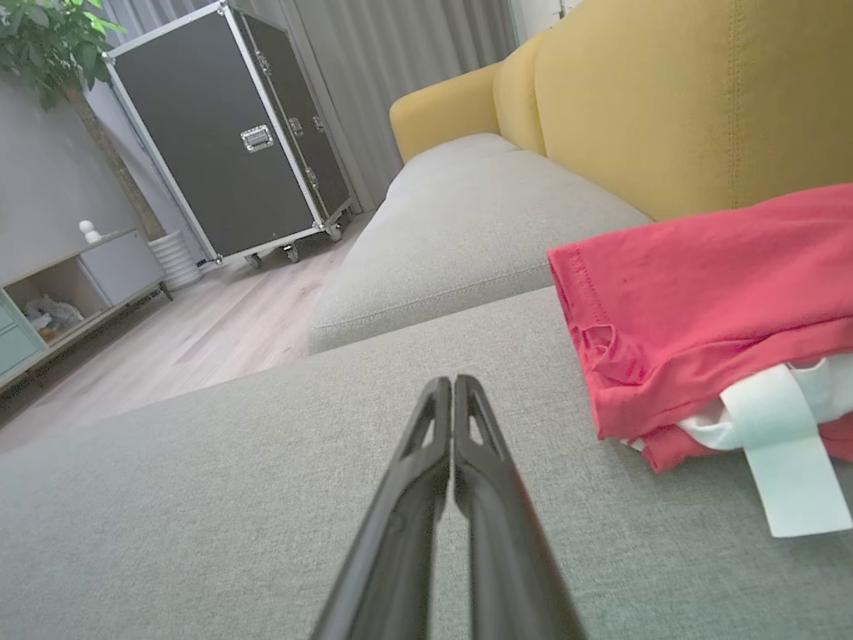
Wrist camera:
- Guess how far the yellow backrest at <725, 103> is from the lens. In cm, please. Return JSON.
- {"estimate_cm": 46.8}
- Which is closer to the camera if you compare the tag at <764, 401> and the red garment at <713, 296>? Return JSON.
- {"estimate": "tag"}
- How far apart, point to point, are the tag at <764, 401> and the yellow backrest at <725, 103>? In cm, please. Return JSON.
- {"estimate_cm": 46.2}
